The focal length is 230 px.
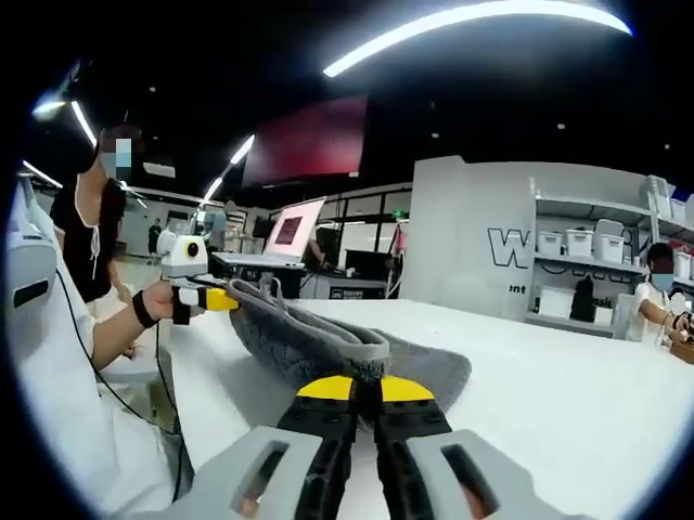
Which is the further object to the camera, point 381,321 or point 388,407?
point 381,321

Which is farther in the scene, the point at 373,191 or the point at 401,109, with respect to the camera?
the point at 373,191

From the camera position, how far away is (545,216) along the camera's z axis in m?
1.974

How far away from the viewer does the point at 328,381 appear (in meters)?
0.099

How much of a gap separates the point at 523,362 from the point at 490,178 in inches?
120.73

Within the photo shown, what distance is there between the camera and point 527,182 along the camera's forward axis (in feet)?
7.362

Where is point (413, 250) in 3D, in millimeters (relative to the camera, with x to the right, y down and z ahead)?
(746, -271, 3090)

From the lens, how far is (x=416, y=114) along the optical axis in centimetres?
226.7

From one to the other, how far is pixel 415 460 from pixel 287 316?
15.0 cm

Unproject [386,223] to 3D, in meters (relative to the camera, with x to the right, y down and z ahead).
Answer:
(0.499, -0.860, 4.133)

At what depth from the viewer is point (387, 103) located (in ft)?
7.131

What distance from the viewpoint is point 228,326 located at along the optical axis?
0.398m

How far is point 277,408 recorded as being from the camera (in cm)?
19.1

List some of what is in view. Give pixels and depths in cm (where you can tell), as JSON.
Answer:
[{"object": "laptop", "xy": [291, 233], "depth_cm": 82.0}, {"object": "table", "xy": [564, 379]}, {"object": "towel", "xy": [326, 340], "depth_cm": 13.6}]

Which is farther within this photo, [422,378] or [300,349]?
[422,378]

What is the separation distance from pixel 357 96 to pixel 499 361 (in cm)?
92.1

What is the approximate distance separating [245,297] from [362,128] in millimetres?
662

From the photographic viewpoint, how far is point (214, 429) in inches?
5.12
